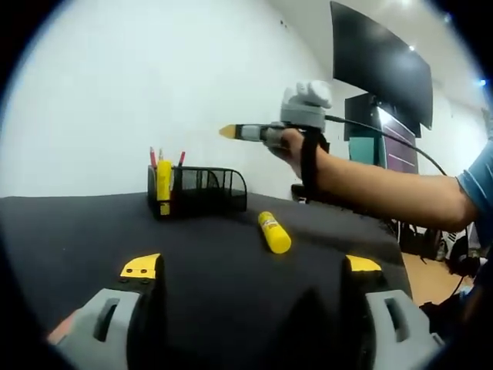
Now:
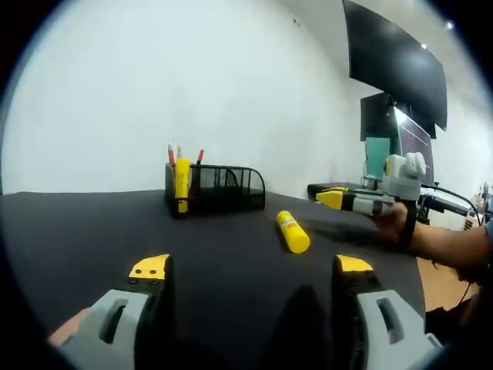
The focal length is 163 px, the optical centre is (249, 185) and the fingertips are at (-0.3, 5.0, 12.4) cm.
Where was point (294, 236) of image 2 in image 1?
[276, 237]
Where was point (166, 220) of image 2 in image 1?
[149, 223]
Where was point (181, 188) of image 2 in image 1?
[163, 190]
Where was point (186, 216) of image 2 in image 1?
[168, 219]
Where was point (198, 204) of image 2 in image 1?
[180, 206]
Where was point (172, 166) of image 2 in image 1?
[154, 169]
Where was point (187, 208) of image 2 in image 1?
[169, 210]
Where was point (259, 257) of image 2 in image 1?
[241, 258]
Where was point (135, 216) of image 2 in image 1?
[119, 220]
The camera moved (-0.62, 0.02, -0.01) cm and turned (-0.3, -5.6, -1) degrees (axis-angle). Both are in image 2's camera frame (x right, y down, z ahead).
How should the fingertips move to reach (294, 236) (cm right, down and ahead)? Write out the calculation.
In image 1: (276, 237)
Lens distortion: small
Without the rotation = (276, 237) rotated by (0.3, 5.6, 1) degrees = (292, 238)
Shift in x = 292 - 294 = -2 px, too small to triangulate
Depth by eye: about 19.8 cm
Right of the camera: about 5.8 cm
Down from the camera: about 6.6 cm
From the fingertips = (right, down, depth) - fingertips = (5.8, 6.6, 19.8) - (-0.3, 5.0, 12.4) = (6.1, 1.6, 7.4) cm
Is that point where the fingertips would close? no
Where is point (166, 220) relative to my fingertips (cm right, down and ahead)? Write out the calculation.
In image 1: (149, 223)
Lens distortion: too large to triangulate
Depth by eye: about 26.3 cm
Right of the camera: about -15.2 cm
Down from the camera: about 6.4 cm
From the fingertips = (right, down, depth) - fingertips = (-15.2, 6.4, 26.3) - (-0.3, 5.0, 12.4) = (-14.9, 1.4, 13.9) cm
Is that point where the fingertips would close? no
